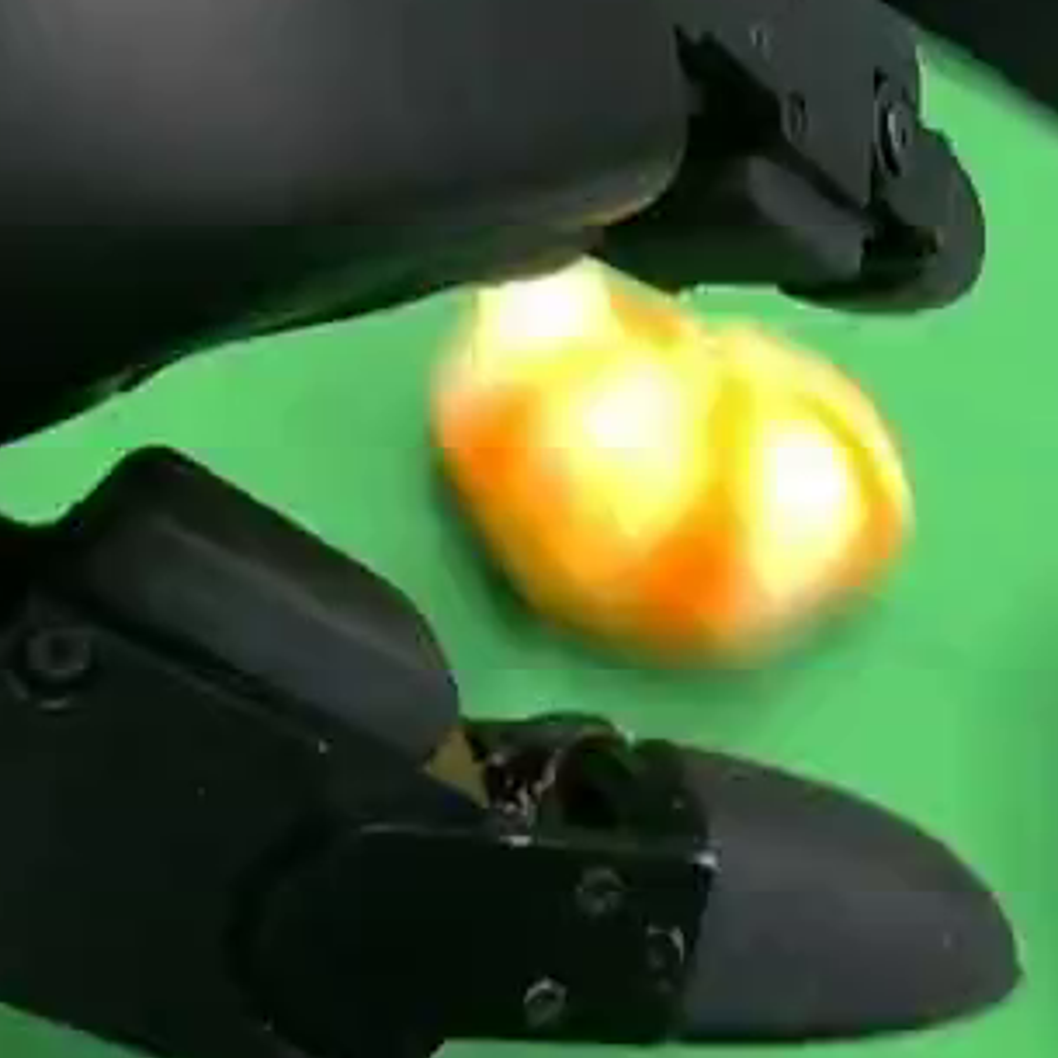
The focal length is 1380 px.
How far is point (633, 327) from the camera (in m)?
0.293
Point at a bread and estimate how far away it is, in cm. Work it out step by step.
Position in the image: (664, 483)
Edge pixels: (434, 393), (891, 567)
Size in the image = √((891 - 434)² + (567 - 393)²) = 489 px
Actual size ≈ 10.5 cm
Depth = focal length × actual size / size in the image = 1380 × 10.5 / 489 = 29.6 cm
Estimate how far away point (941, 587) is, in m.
0.340
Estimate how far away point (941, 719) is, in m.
0.307
